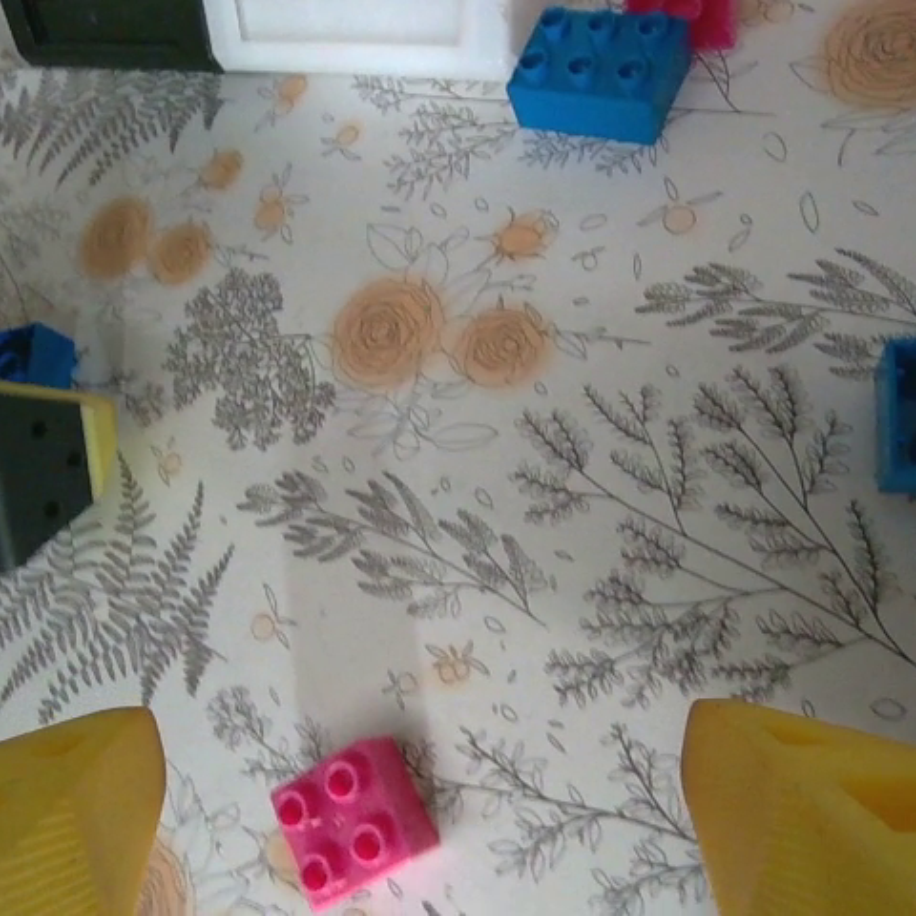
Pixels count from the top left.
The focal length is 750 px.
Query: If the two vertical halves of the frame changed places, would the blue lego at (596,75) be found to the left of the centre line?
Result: yes
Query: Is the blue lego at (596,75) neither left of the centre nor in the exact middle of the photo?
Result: yes
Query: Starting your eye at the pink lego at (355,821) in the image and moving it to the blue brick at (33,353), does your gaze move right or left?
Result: left
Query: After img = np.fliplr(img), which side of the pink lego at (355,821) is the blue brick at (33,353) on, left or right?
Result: right
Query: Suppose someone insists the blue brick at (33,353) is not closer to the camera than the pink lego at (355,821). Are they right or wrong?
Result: right
